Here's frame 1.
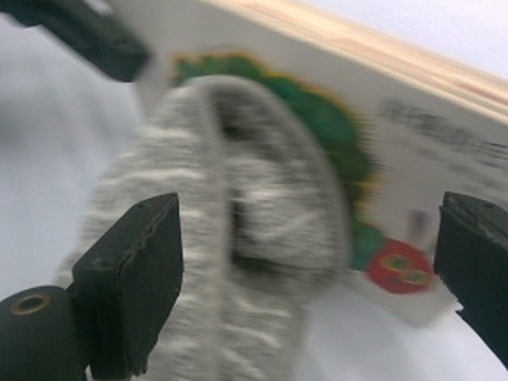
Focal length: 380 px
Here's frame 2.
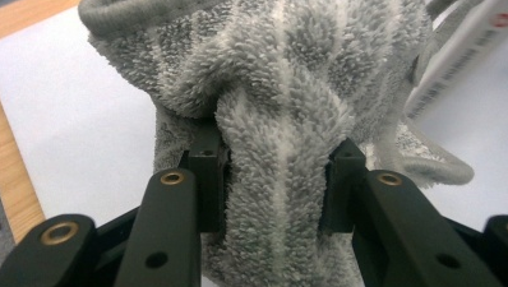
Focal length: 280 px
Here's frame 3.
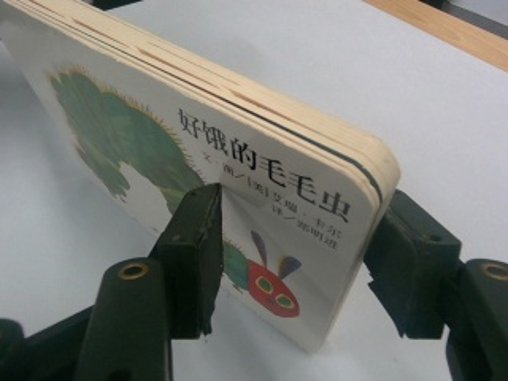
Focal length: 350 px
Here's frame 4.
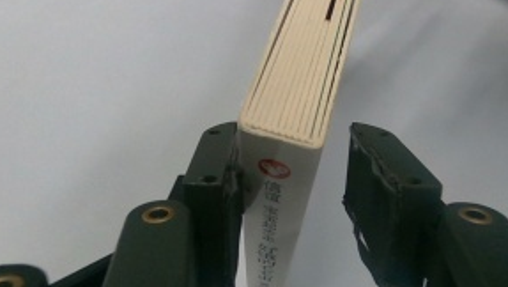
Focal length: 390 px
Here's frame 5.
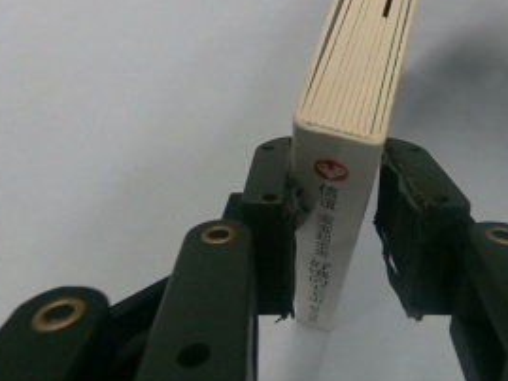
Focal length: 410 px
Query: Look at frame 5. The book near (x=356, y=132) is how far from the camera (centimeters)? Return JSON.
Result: {"answer_cm": 7.4}
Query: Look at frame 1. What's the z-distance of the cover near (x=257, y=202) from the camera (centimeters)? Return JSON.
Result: {"answer_cm": 14.2}
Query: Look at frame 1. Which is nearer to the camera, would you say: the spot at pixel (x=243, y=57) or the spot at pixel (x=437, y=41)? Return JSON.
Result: {"answer": "spot at pixel (x=243, y=57)"}
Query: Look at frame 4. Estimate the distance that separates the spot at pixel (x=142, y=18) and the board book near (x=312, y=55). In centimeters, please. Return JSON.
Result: {"answer_cm": 22.2}
